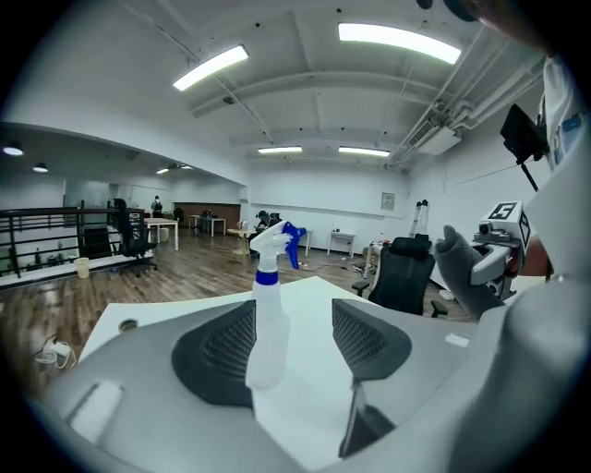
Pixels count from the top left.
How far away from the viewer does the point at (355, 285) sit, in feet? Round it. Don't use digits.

three feet

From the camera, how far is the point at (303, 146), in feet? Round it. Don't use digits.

twelve feet

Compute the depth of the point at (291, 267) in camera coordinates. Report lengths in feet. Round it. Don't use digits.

nine feet

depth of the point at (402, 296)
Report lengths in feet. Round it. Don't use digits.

three feet

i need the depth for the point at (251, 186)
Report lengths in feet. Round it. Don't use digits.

sixteen feet

